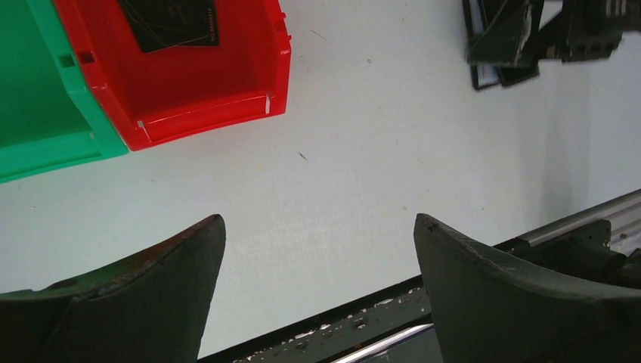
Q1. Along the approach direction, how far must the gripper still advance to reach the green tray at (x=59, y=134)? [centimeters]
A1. 7.6 cm

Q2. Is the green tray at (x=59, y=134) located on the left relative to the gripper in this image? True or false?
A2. true

